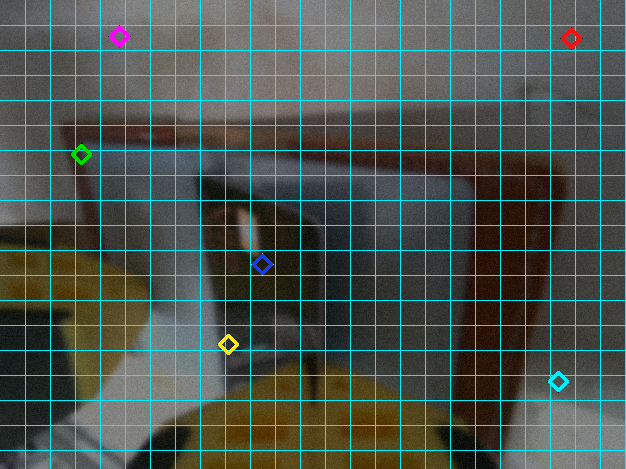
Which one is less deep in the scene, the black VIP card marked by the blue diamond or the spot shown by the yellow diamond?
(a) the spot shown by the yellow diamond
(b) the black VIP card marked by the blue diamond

(b)

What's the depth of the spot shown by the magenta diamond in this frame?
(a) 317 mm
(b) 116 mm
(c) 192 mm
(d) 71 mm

(b)

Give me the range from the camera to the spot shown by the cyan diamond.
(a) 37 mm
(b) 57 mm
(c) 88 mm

(c)

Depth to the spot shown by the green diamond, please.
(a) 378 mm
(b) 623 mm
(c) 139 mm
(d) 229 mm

(c)

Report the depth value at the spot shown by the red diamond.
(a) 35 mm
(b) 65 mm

(b)

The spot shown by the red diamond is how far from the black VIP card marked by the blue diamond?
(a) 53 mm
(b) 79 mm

(b)

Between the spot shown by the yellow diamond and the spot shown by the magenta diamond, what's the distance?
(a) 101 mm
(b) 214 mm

(a)

